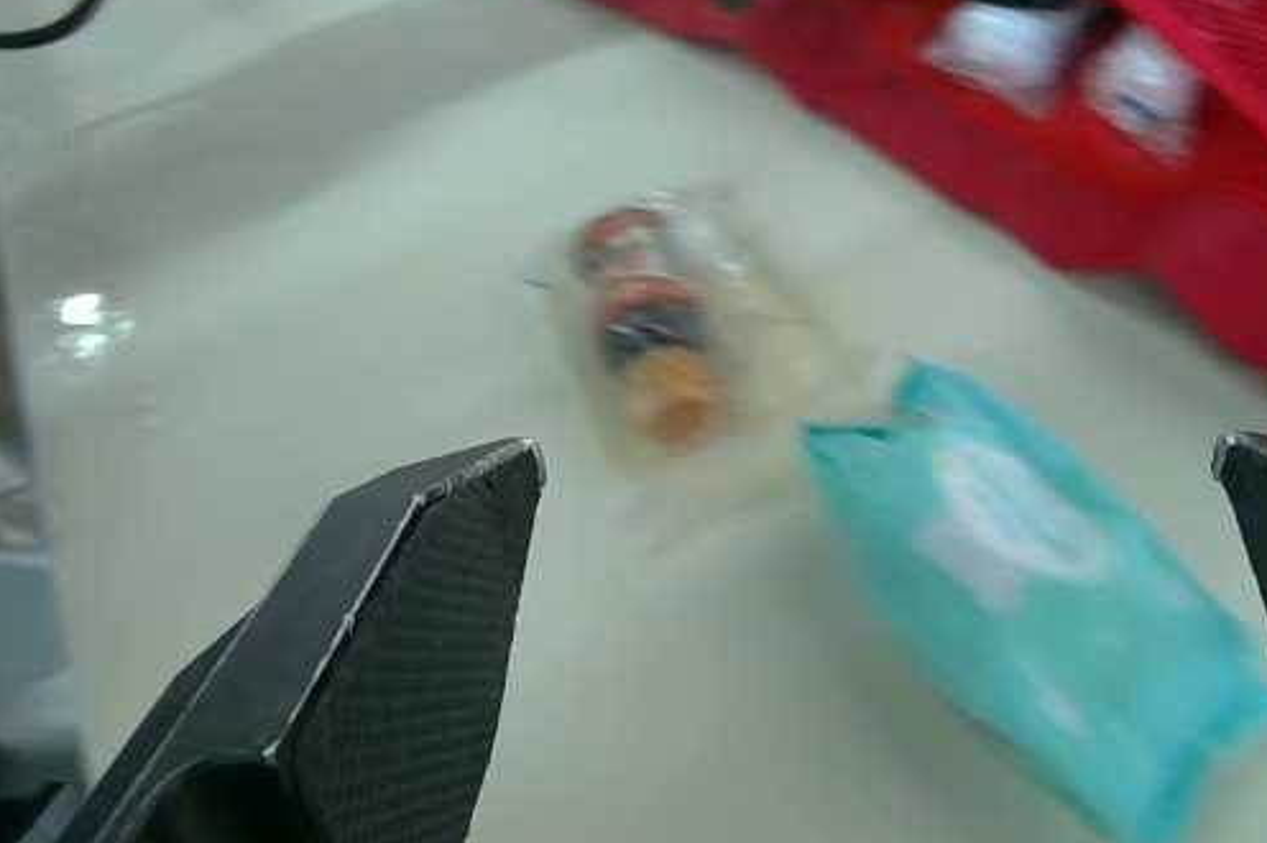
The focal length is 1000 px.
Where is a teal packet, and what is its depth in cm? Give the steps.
Position in the image: (1033, 593)
Endpoints: (854, 425), (1211, 764)
Apparent size = sqrt((1211 - 854)^2 + (764 - 425)^2) = 492 px
Real size ≈ 9.1 cm
Distance = focal length * real size / apparent size = 1000 * 9.1 / 492 = 18.5 cm
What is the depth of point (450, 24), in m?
0.352
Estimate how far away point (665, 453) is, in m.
0.226
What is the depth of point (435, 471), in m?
0.082
